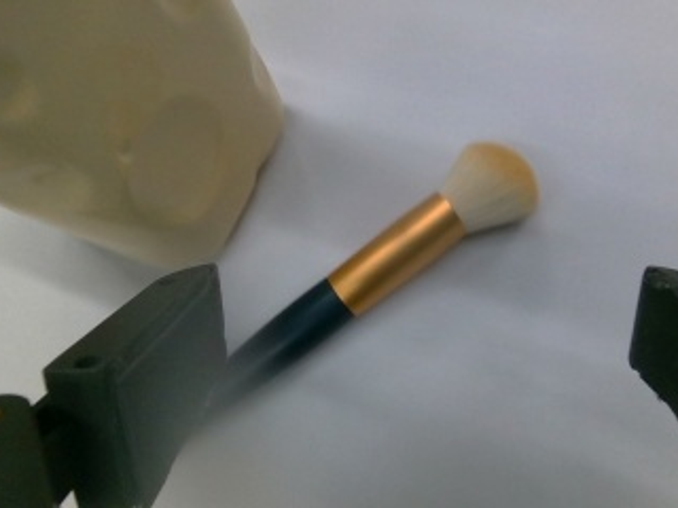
Q1. wondering how long the copper ferrule is
Report lengths in centimetres.
A1. About 5 centimetres

Q2. Can I get the width of the copper ferrule? Report lengths in centimetres.
A2. About 2 centimetres

Q3. Looking at this photo, what's the depth of the smaller makeup brush? Report lengths in centimetres.
A3. About 15 centimetres

Q4. If you stretched a string from the smaller makeup brush located at column 486, row 197 straight to the copper ferrule located at column 424, row 233, how long would it be? Report lengths in centimetres.
A4. About 2 centimetres

Q5. distance from camera to the copper ferrule? Report lengths in centimetres.
A5. About 15 centimetres

